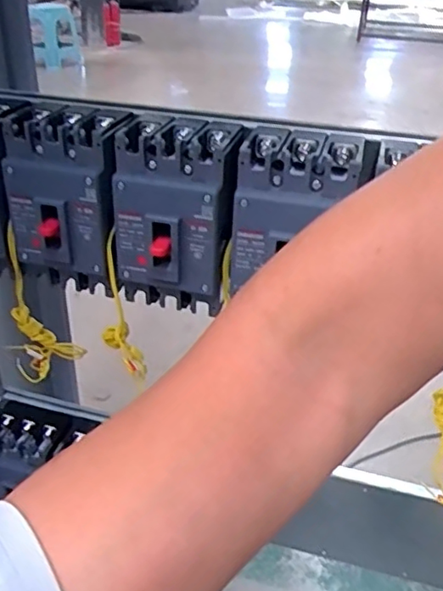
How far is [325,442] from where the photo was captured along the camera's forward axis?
239 mm

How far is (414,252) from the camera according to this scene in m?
0.23

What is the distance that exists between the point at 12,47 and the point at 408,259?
1.781ft

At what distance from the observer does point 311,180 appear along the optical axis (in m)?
0.36

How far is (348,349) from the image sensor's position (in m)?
0.24

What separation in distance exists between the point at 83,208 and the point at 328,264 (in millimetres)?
214

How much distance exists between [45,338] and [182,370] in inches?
10.55

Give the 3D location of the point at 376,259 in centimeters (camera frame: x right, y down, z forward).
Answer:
(6.3, -1.4, 23.5)

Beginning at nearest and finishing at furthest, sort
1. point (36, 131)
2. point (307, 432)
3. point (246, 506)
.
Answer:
1. point (246, 506)
2. point (307, 432)
3. point (36, 131)

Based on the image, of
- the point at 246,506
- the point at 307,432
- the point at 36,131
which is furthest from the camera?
the point at 36,131

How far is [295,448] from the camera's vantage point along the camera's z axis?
0.753 feet

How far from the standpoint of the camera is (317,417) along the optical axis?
237mm

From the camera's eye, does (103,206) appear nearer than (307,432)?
No

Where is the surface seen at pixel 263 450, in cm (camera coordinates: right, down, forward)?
(1.6, 5.9, 22.0)

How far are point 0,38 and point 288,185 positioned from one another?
0.39 metres

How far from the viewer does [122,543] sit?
0.19 metres

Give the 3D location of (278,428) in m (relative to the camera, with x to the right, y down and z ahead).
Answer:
(0.022, 0.052, 0.227)

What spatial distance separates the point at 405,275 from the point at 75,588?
0.548 ft

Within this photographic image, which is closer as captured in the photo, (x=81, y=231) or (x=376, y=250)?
(x=376, y=250)

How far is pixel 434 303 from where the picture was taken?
0.24m

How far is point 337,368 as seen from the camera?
9.48 inches

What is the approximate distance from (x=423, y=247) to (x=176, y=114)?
0.24 m
